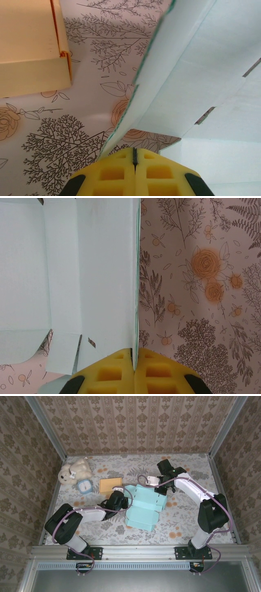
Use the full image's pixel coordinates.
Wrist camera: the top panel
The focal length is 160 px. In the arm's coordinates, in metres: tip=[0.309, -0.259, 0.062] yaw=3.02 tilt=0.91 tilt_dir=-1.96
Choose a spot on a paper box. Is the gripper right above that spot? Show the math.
Paper box: at (195, 77)
Where the gripper would land: (117, 160)
Error right in the picture ≈ 0.022 m
Error up in the picture ≈ 0.036 m
Picture right, in the arm's axes = (cos(yaw), sin(yaw)) = (cos(3.02), sin(3.02)) = (-0.993, 0.121)
Picture up, in the arm's axes = (-sin(yaw), cos(yaw)) = (-0.121, -0.993)
Move = error right · picture right + error up · picture up = 0.022 · (-0.993, 0.121) + 0.036 · (-0.121, -0.993) = (-0.026, -0.033) m
Target = tip + move = (0.309, -0.259) + (-0.026, -0.033) = (0.283, -0.292) m
Distance to move = √((-0.026)² + (-0.033)²) = 0.042 m
Lined up (within 0.02 m)? 0.042 ≥ 0.02, so no
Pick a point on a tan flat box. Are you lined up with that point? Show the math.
Tan flat box: at (28, 53)
Where the gripper would land: (117, 160)
Error right in the picture ≈ -0.069 m
Error up in the picture ≈ 0.061 m
Picture right, in the arm's axes = (cos(yaw), sin(yaw)) = (cos(3.02), sin(3.02)) = (-0.993, 0.121)
Picture up, in the arm's axes = (-sin(yaw), cos(yaw)) = (-0.121, -0.993)
Move = error right · picture right + error up · picture up = -0.069 · (-0.993, 0.121) + 0.061 · (-0.121, -0.993) = (0.061, -0.069) m
Target = tip + move = (0.309, -0.259) + (0.061, -0.069) = (0.370, -0.328) m
Distance to move = √(0.061² + (-0.069)²) = 0.092 m
Lined up (within 0.02 m)? 0.092 ≥ 0.02, so no
